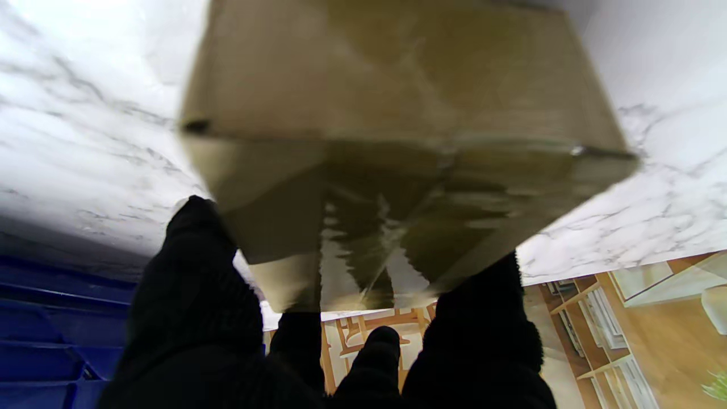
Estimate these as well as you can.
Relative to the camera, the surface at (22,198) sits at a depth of 0.123 m.
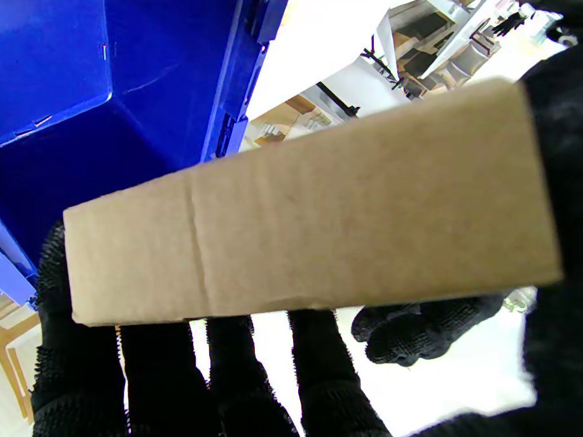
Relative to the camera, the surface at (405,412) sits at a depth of 0.710 m.
